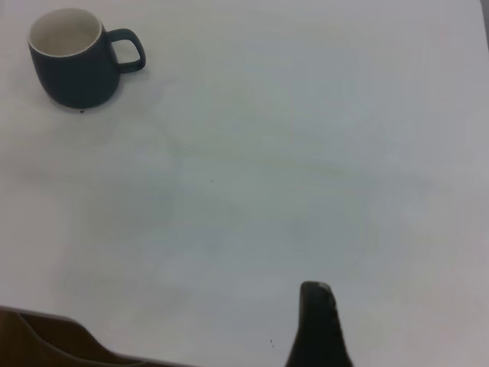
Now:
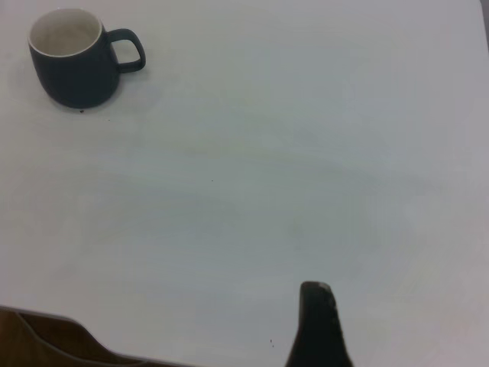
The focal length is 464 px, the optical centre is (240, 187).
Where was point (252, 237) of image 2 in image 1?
[252, 237]
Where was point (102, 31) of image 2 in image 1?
[102, 31]
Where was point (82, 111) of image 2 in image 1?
[82, 111]
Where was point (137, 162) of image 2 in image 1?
[137, 162]
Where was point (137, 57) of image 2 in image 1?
[137, 57]
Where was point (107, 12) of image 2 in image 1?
[107, 12]
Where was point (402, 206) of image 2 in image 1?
[402, 206]
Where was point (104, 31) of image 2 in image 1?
[104, 31]
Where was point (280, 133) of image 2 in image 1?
[281, 133]
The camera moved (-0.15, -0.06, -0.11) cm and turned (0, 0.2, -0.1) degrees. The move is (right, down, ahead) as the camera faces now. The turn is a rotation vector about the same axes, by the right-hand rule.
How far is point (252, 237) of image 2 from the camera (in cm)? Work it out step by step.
In image 1: (252, 237)
Lens distortion: small
With the camera's turn undone = (252, 237) rotated by (0, -0.2, 0.1) degrees = (250, 237)
Disparity in x = 250 − 252 = -2 px, too small to triangulate
Estimated depth ≈ 50.6 cm
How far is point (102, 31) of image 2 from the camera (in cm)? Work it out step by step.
In image 1: (102, 31)
Lens distortion: small
With the camera's turn undone = (102, 31) rotated by (0, -0.2, 0.1) degrees = (101, 31)
Disparity in x = 101 − 102 = -1 px, too small to triangulate
Estimated depth ≈ 51.8 cm
